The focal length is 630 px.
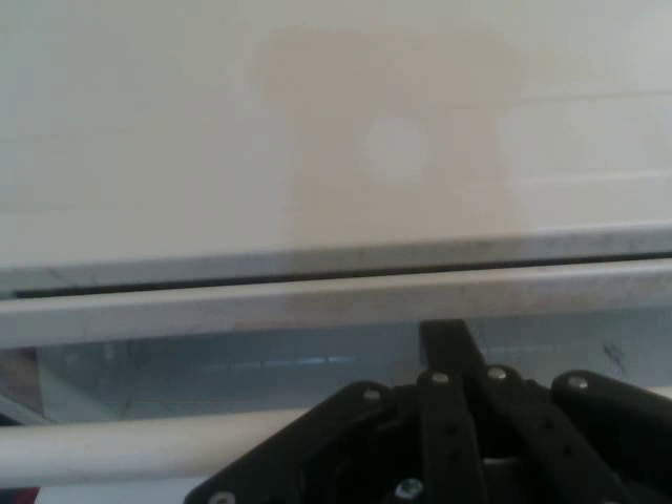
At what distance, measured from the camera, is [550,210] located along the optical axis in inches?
8.02

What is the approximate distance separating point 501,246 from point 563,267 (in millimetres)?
25

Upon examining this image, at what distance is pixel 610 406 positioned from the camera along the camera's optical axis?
0.13 meters

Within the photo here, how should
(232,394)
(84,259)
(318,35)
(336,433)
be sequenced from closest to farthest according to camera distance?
1. (336,433)
2. (84,259)
3. (318,35)
4. (232,394)

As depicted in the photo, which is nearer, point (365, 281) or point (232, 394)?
point (365, 281)

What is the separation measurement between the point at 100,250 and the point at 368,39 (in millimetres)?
124

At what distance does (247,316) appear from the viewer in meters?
0.22

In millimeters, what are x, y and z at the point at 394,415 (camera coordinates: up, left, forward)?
(-34, -12, 130)

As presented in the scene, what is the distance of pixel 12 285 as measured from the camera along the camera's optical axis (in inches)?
8.19

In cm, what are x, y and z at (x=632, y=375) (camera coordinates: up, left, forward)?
(-9.1, -21.7, 47.1)

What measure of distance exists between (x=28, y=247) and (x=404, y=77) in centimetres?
14.0

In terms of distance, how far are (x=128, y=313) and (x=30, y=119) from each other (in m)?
0.08

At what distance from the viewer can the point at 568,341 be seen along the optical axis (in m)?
0.48

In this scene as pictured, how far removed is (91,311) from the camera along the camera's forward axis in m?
0.21

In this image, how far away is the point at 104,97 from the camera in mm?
233

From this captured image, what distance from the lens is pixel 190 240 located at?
0.666 ft

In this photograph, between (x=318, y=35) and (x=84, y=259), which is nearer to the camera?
(x=84, y=259)

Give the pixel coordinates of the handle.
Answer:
(127, 447)
